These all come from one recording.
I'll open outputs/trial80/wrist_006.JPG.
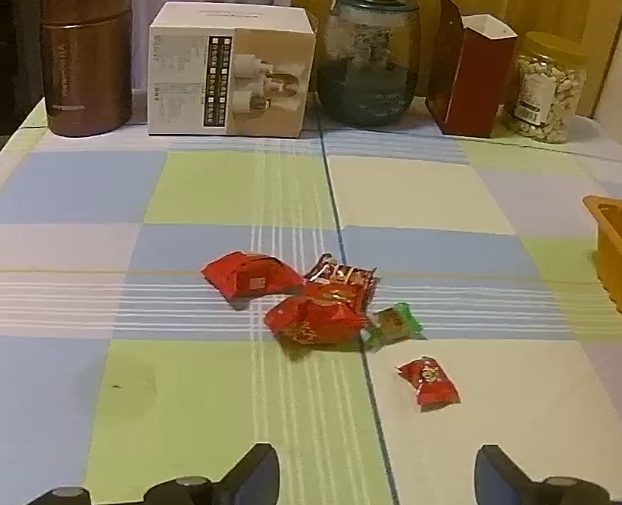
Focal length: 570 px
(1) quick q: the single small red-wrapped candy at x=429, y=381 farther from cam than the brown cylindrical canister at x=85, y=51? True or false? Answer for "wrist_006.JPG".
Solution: false
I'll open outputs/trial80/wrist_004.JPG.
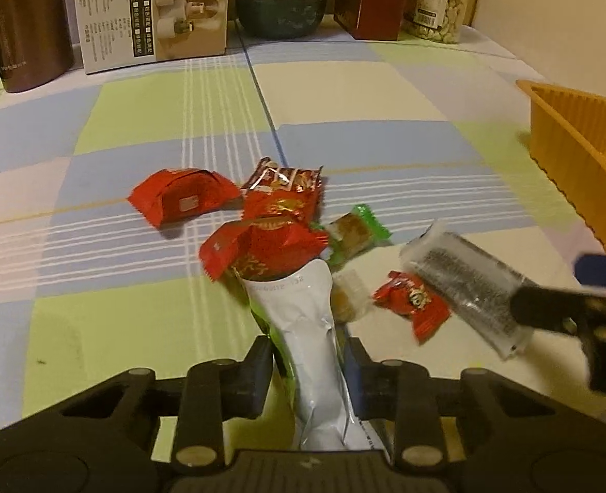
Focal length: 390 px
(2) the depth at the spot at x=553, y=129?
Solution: roughly 11 in
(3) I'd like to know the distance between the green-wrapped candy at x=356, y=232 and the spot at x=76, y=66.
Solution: roughly 18 in
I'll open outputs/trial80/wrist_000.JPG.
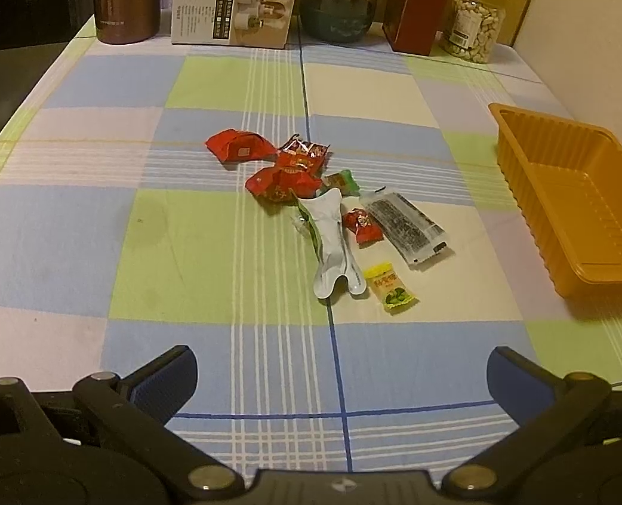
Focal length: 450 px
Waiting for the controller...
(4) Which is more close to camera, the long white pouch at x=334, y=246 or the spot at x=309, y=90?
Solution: the long white pouch at x=334, y=246
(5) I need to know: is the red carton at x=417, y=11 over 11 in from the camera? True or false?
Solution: true
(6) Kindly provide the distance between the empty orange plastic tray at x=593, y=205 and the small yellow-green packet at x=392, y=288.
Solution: roughly 14 in
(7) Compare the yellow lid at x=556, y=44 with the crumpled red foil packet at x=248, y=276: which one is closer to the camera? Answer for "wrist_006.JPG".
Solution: the crumpled red foil packet
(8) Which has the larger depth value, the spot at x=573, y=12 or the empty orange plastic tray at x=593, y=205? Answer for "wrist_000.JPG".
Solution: the spot at x=573, y=12
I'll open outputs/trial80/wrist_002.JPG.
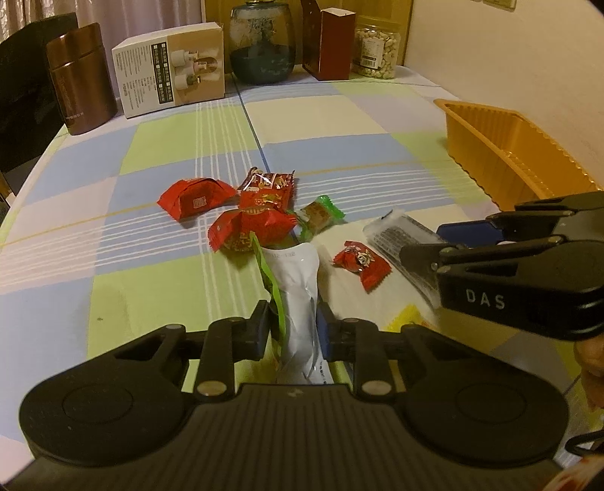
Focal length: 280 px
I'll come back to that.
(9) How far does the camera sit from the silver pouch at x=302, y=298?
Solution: roughly 6 in
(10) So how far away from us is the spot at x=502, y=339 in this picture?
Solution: roughly 6 in
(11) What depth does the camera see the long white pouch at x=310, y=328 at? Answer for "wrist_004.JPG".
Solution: roughly 6 in
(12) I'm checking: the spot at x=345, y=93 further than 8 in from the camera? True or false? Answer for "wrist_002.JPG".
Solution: true
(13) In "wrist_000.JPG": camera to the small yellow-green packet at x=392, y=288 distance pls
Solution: roughly 15 in
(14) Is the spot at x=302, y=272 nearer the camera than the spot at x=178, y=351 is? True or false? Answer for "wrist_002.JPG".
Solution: false
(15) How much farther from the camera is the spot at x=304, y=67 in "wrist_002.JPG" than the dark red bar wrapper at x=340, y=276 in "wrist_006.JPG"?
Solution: 4 in
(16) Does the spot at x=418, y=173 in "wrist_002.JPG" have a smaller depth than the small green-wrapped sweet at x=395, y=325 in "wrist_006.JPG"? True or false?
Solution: true
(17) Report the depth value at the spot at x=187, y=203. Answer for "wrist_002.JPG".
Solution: roughly 9 in
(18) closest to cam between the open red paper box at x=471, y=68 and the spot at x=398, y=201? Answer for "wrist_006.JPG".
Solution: the spot at x=398, y=201
